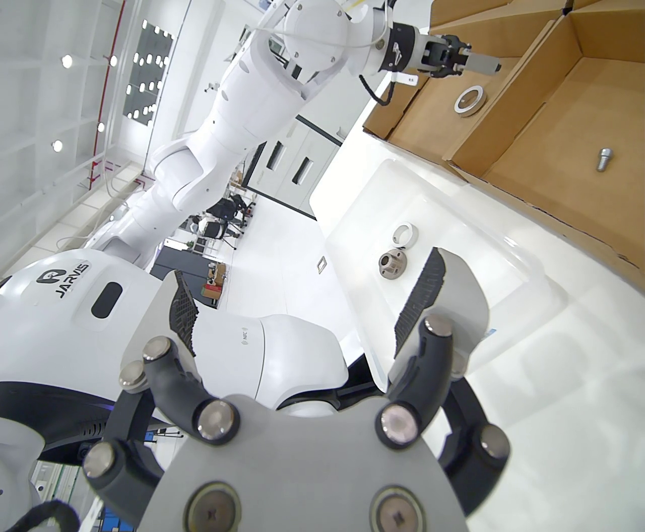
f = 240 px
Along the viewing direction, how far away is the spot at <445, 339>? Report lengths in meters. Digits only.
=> 0.071
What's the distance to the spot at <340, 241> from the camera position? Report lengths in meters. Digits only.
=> 0.473
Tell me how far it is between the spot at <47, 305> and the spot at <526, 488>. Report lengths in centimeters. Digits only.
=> 57.0
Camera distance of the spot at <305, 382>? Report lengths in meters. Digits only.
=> 0.436
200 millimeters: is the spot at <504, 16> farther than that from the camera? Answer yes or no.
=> yes
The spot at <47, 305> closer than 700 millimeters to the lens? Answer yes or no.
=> yes
